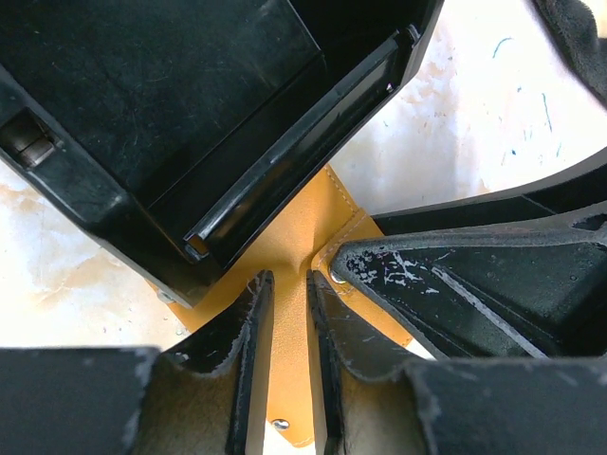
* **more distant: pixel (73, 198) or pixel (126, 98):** pixel (126, 98)
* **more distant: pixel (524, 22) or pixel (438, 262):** pixel (524, 22)
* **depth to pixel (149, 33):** 136 mm
